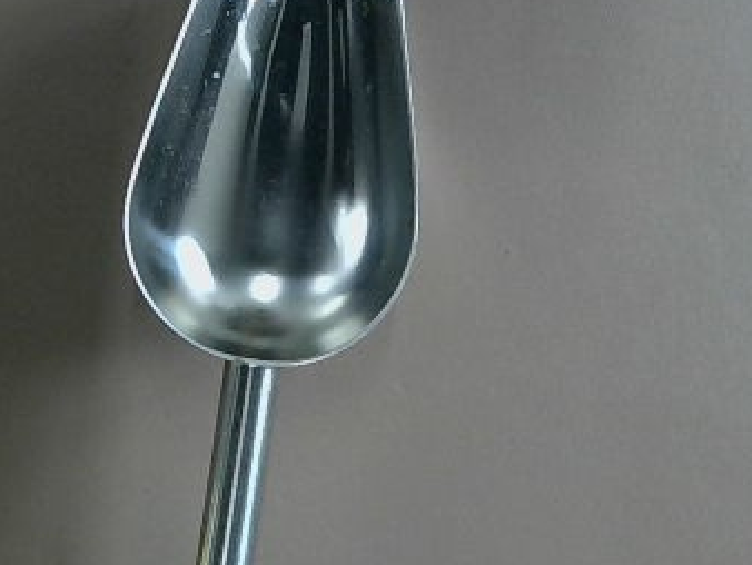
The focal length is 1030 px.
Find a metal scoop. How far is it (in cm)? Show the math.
Location: (272, 192)
Endpoints: (150, 302), (390, 302)
Span in pixels = 390 - 150 = 240 px
Physical span ~ 8.0 cm
Distance = focal length * physical span / span in pixels = 1030 * 8.0 / 240 = 34.3 cm
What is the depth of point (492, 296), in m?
0.388
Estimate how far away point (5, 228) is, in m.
0.387
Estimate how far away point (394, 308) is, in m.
0.388
